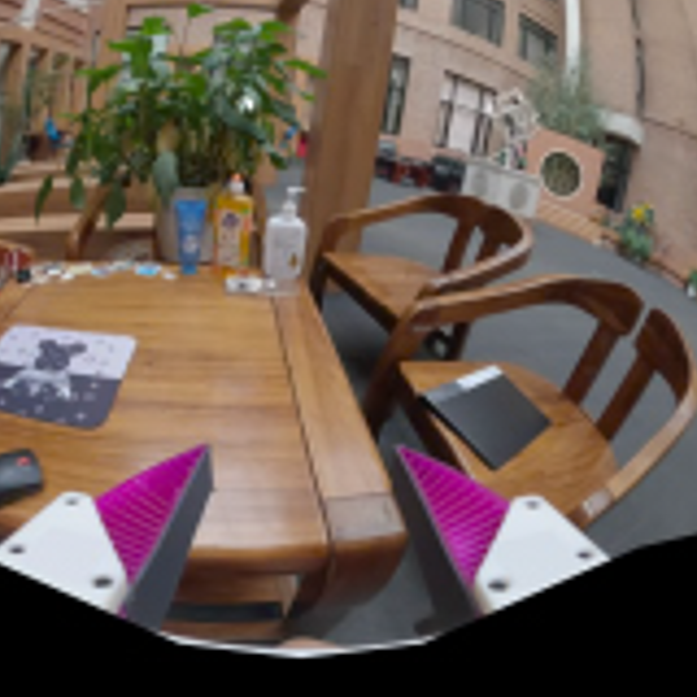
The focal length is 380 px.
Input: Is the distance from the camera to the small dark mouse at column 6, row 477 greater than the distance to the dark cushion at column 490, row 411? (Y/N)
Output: N
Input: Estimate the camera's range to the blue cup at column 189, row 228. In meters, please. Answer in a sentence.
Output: Along the camera's viewing axis, the blue cup at column 189, row 228 is 0.706 meters out.
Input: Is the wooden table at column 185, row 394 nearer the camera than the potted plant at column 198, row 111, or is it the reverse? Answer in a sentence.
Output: The nearer to the camera, of the wooden table at column 185, row 394 and the potted plant at column 198, row 111, is the wooden table.
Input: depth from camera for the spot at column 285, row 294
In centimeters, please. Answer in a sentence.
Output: Seen from the camera, the spot at column 285, row 294 lies at a depth of 74.5 centimeters.
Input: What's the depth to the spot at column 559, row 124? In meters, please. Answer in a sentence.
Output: The z-distance from the camera to the spot at column 559, row 124 is 5.085 meters.
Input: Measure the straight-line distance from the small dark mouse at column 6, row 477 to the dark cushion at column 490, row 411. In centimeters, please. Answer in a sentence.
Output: Going straight from the small dark mouse at column 6, row 477 to the dark cushion at column 490, row 411 covers 85.4 centimeters.
